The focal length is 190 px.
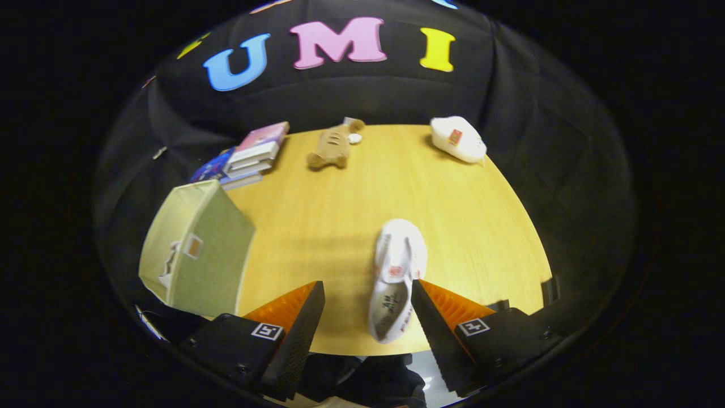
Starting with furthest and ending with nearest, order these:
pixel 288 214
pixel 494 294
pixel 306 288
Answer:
1. pixel 288 214
2. pixel 494 294
3. pixel 306 288

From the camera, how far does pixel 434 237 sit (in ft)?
1.126

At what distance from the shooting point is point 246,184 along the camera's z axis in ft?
1.633

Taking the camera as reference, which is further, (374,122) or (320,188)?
(374,122)

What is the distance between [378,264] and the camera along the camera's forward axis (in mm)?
275

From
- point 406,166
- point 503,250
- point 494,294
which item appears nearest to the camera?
point 494,294

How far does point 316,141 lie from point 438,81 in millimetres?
577

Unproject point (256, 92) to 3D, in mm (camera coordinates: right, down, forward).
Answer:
(-464, -574, 510)

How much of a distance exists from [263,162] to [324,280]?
416 millimetres

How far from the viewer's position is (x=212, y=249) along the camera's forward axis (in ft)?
0.770

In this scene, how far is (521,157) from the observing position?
0.576m

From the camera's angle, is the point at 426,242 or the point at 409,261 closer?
the point at 409,261

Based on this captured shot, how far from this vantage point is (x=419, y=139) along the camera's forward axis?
57.9 cm

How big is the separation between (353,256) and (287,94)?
74.2 centimetres

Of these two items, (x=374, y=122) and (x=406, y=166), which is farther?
(x=374, y=122)

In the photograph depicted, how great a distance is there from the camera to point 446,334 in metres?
0.069

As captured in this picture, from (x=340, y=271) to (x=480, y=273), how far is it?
0.260 metres

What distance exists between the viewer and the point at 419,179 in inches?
17.65

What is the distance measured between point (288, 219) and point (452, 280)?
0.373 metres

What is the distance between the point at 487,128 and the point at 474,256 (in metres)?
0.779

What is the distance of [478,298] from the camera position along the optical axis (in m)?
0.249

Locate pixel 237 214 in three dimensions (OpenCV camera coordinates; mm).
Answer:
(-272, 7, 319)

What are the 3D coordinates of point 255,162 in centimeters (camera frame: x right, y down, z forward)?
(-32.7, -16.5, 45.6)
